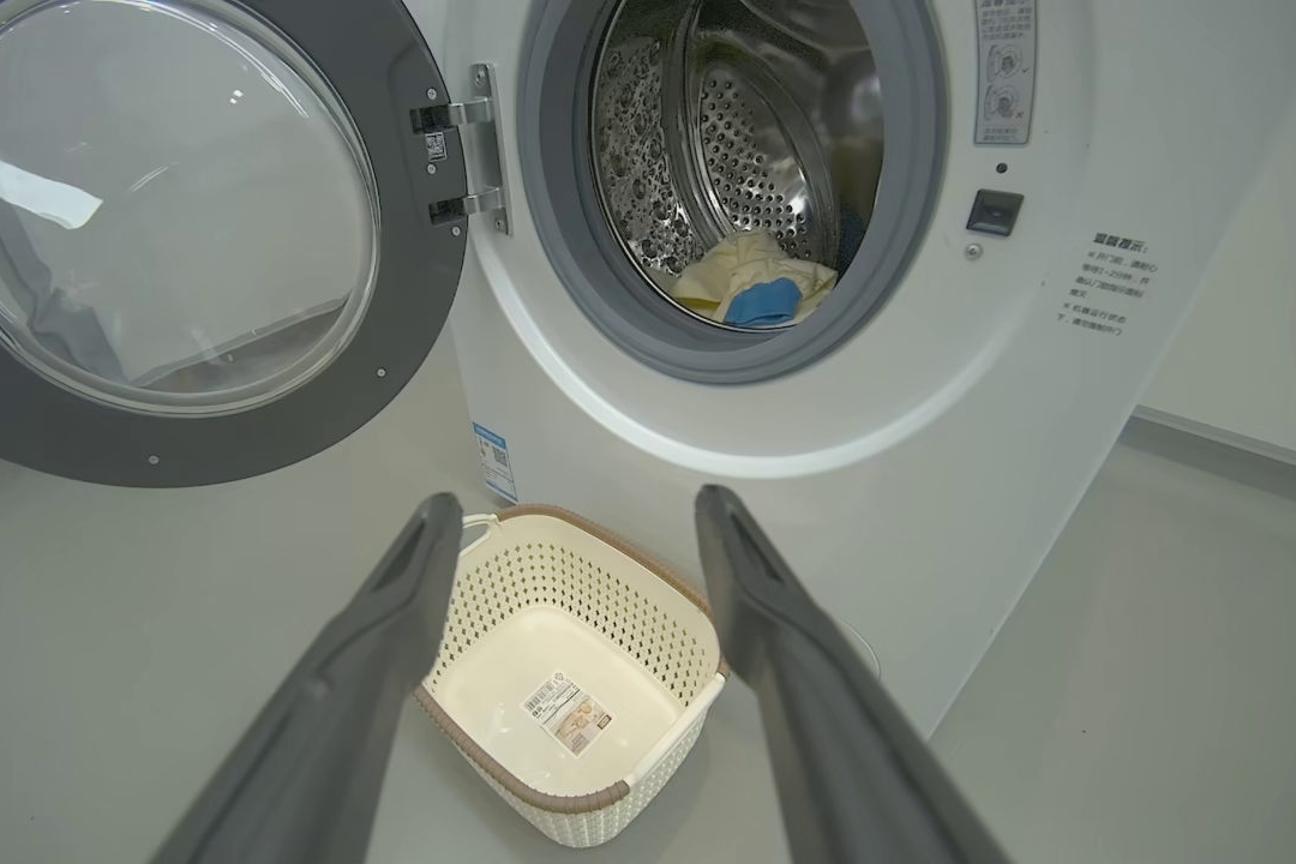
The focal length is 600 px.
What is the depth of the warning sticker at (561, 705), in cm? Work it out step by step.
Real size ≈ 7.4 cm
Opposite edges: (540, 685), (596, 738)
Size in the image = sqrt((596 - 540)^2 + (738 - 685)^2) = 77 px
Depth = focal length * real size / size in the image = 600 * 7.4 / 77 = 57.7 cm
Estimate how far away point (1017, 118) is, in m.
0.276
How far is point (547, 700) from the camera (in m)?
0.584
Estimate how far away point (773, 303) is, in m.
0.548
